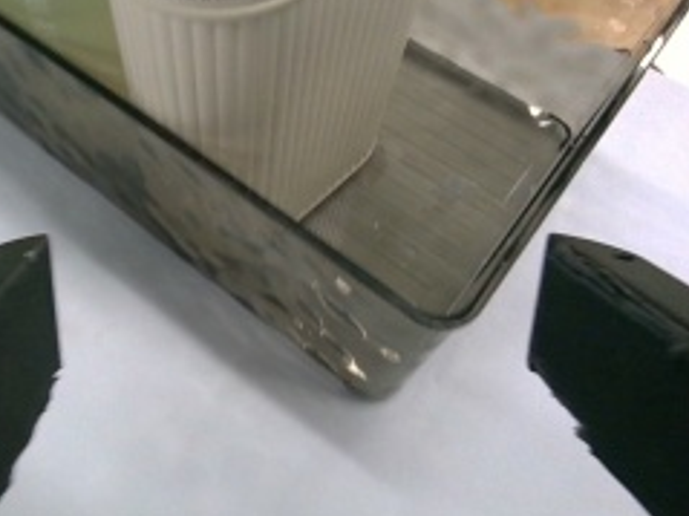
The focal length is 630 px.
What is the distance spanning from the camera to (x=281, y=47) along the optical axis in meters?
0.14

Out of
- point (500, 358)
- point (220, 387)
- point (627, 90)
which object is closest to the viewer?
point (627, 90)

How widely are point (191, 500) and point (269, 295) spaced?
0.221 feet

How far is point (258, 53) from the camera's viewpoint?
0.14 meters

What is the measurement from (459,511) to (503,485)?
1.6cm

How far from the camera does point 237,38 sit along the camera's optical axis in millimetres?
132

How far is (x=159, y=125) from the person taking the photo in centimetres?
15.9

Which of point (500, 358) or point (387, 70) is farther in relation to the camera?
point (500, 358)

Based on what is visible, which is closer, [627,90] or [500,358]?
[627,90]

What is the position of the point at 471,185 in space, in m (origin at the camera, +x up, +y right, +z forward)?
(0.029, 0.049, 0.258)

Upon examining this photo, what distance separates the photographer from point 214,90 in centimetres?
14.6

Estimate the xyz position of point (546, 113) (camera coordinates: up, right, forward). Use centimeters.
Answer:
(6.1, 8.3, 27.7)

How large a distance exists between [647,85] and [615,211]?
2.86 inches

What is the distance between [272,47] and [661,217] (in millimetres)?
188

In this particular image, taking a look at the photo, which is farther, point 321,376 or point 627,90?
point 321,376

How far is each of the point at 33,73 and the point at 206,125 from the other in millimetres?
71

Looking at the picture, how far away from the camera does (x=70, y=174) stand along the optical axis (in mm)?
234

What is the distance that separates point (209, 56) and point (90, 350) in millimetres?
119

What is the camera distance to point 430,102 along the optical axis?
0.900ft

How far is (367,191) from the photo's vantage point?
0.819ft

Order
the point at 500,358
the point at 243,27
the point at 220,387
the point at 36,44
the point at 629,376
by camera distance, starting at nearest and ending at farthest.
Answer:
1. the point at 629,376
2. the point at 243,27
3. the point at 36,44
4. the point at 220,387
5. the point at 500,358

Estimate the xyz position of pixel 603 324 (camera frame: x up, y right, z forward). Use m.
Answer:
(-0.008, 0.032, 0.087)

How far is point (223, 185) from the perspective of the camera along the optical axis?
156 mm
